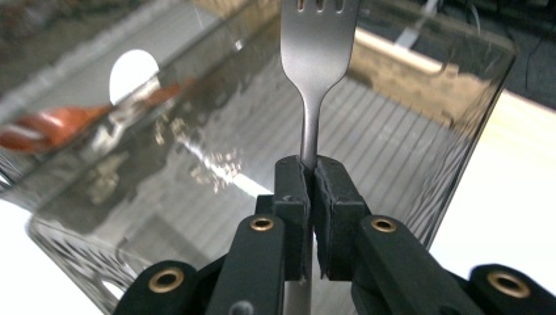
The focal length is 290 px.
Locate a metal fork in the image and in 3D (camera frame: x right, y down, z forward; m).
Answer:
[316, 59], at (0.011, -0.027, 0.078)

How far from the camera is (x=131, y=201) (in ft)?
0.701

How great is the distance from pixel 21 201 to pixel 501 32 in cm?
169.7

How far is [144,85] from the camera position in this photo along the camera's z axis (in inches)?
6.82

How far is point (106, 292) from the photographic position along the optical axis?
0.126 meters

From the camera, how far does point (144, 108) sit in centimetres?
18.2

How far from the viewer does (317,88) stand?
0.262ft

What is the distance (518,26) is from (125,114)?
67.17 inches

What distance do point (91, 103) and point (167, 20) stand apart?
0.128m

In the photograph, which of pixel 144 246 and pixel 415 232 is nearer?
pixel 415 232

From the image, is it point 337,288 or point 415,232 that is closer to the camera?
point 415,232

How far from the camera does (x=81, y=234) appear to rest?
18.2 cm

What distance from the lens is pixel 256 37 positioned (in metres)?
0.239

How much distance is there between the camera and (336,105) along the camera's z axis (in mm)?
257

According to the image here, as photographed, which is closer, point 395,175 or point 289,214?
point 289,214

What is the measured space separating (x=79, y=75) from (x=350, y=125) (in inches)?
10.49

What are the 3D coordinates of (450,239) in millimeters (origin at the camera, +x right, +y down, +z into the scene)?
(123, 58, 202)

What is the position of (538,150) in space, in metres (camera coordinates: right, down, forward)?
(0.217, -0.006, 0.236)
